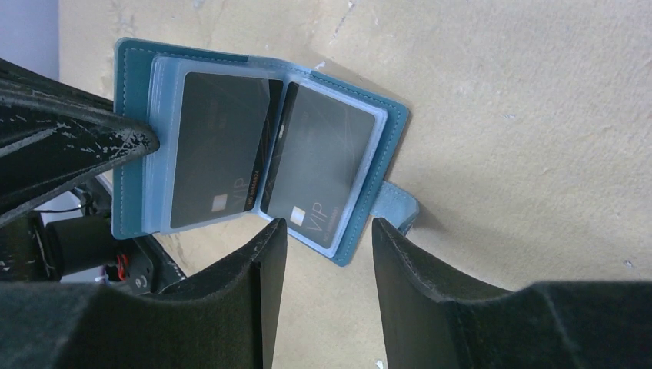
The black card at (229,105) sits 3.1 in from the gripper's fingertips.
